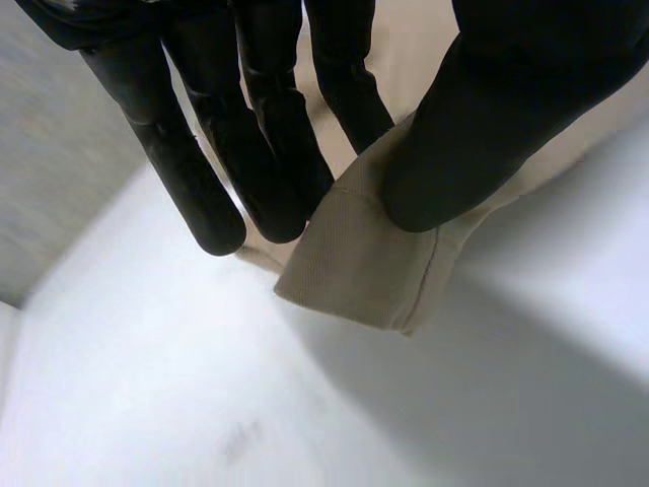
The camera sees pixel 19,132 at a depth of 22 inches.
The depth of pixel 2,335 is 22 inches.
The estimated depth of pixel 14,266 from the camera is 25 inches.
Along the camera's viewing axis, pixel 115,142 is 25 inches out.
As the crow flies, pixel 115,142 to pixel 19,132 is 5 inches.
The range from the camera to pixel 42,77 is 22 inches.
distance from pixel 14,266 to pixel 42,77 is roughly 12 inches
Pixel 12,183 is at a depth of 23 inches.
